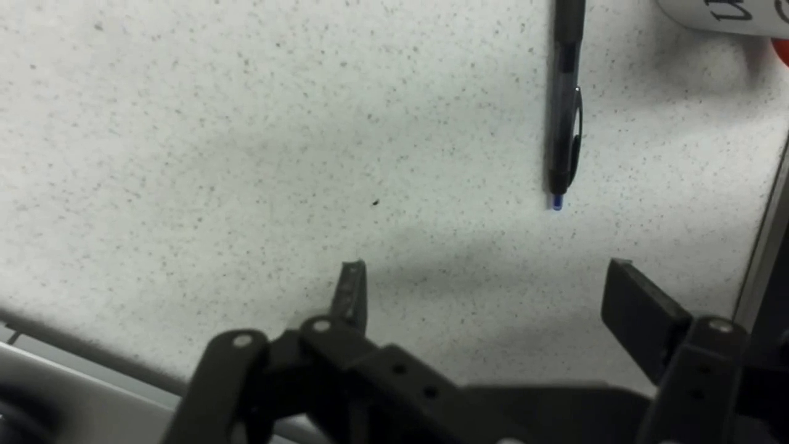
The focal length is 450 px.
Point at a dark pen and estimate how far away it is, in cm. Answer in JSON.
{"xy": [564, 117], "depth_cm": 21.1}
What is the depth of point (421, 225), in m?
0.23
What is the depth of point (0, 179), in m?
0.18
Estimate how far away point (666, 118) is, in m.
0.23
